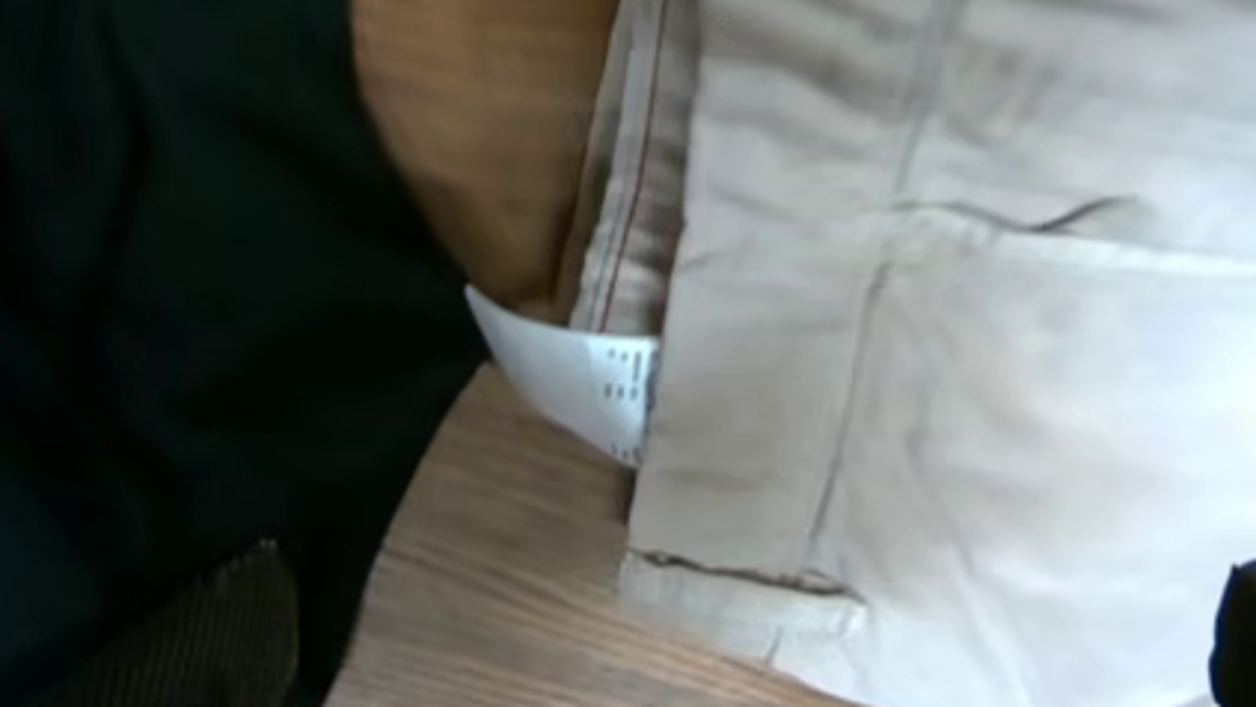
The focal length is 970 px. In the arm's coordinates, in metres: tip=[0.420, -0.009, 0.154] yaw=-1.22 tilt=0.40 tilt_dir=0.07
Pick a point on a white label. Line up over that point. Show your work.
White label: pixel (586, 378)
Spot straight below the gripper: (687, 340)
Gap right in the picture ~ -0.026 m
Gap up in the picture ~ -0.007 m
Picture right, in the arm's axes = (cos(yaw), sin(yaw)) = (cos(-1.22), sin(-1.22)) = (0.344, -0.939)
Picture up, in the arm's axes = (-sin(yaw), cos(yaw)) = (0.939, 0.344)
Move = gap right * picture right + gap up * picture up = -0.026 * (0.344, -0.939) + (-0.007) * (0.939, 0.344) = (-0.016, 0.022) m
Target = tip + move = (0.420, -0.009) + (-0.016, 0.022) = (0.404, 0.013) m
Length of the move = sqrt((-0.016)**2 + 0.022**2) = 0.027 m
Lined up before moving (within 0.02 m)? 0.027 >= 0.02, so no
